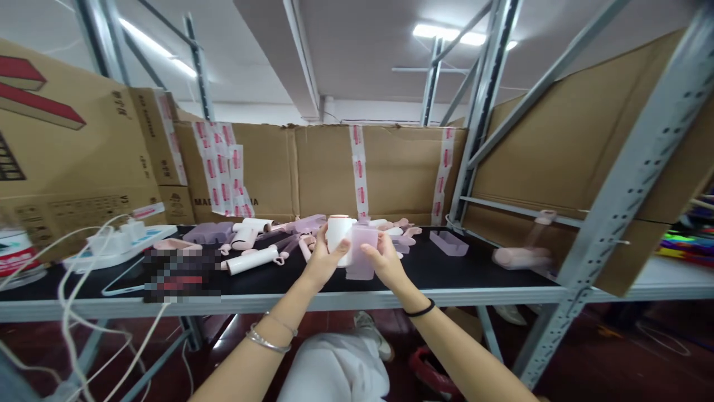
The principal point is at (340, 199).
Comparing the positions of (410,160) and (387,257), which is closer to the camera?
(387,257)

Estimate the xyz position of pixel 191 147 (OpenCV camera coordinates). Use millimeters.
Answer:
(-495, -229, 584)

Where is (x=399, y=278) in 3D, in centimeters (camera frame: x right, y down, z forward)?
(8.4, 15.2, 25.9)

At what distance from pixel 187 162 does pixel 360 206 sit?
2.081ft

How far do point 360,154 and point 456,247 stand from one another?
1.554 ft

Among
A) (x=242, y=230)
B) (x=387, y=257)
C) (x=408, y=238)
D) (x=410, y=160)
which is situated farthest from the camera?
(x=410, y=160)

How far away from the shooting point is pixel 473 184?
25.82 inches

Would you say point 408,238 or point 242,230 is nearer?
point 408,238

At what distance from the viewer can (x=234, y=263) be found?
36.5cm

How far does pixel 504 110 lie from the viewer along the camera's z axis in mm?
537

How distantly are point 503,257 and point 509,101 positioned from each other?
1.942 feet

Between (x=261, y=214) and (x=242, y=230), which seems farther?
(x=261, y=214)

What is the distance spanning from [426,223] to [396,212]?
0.495ft

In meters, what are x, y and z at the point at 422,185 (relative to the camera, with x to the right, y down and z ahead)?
(0.312, -0.076, 0.681)

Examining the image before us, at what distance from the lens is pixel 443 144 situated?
0.634 metres

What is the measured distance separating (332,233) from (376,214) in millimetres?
436

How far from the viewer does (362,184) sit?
0.660m

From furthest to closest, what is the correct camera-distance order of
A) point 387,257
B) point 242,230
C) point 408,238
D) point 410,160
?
point 410,160
point 242,230
point 408,238
point 387,257

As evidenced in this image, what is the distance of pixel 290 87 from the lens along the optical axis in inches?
68.70

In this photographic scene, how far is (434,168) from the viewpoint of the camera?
664mm

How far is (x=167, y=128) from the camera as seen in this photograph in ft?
1.827

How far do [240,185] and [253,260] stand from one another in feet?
1.274

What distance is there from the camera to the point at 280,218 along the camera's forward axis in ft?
2.216
